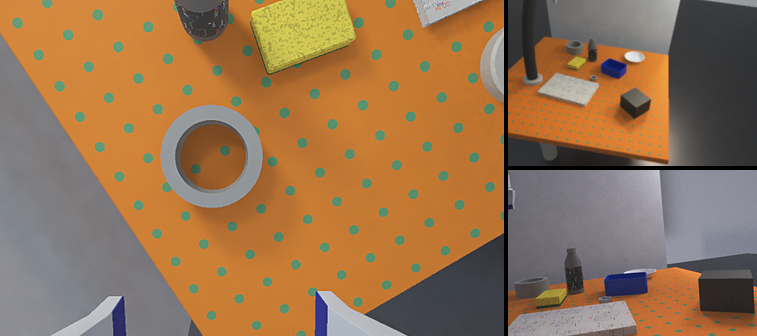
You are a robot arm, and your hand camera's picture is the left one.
**Is the TCP nearer the roll of tape or the sponge?**
the roll of tape

